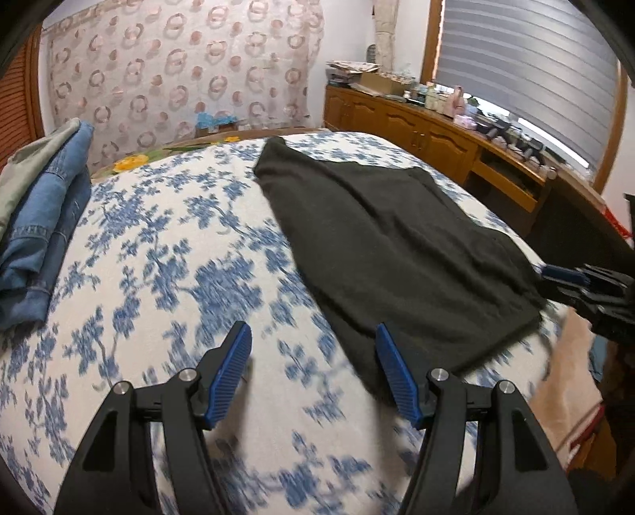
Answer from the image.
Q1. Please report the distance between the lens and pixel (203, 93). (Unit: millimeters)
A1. Around 1431 mm

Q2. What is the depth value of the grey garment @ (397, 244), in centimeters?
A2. Around 18.4 cm

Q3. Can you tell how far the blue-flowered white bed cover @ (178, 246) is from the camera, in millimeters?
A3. Around 181 mm

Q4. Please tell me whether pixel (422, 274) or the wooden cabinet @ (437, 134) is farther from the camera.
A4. The wooden cabinet @ (437, 134)

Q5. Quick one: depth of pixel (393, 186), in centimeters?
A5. Around 25.3 cm

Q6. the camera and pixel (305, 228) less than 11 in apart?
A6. Yes

